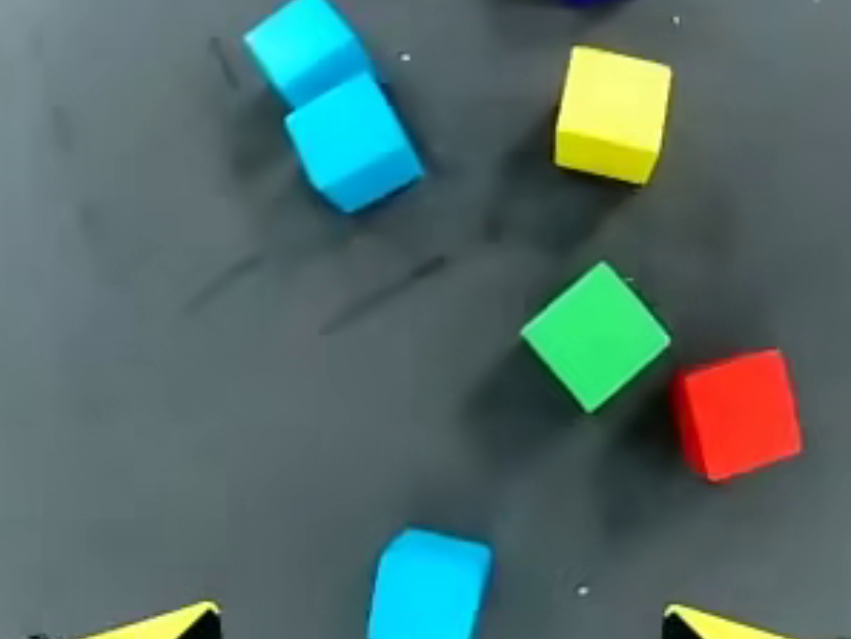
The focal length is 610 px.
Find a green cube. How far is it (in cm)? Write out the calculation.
Position in the image: (597, 336)
Edges: (553, 374), (639, 298)
Apparent span = √((639 - 553)² + (374 - 298)²) = 115 px
Actual span ≈ 3.2 cm
Distance = focal length · actual span / apparent span = 610 · 3.2 / 115 = 17.0 cm
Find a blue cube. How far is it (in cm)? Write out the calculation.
Position in the image: (431, 574)
Edges: (377, 582), (477, 607)
Apparent span = √((477 - 377)² + (607 - 582)²) = 103 px
Actual span ≈ 3.0 cm
Distance = focal length · actual span / apparent span = 610 · 3.0 / 103 = 17.8 cm
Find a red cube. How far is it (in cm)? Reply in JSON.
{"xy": [737, 411], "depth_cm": 15.1}
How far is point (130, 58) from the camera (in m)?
0.22
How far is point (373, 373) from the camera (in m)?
0.20
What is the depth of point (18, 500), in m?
0.23
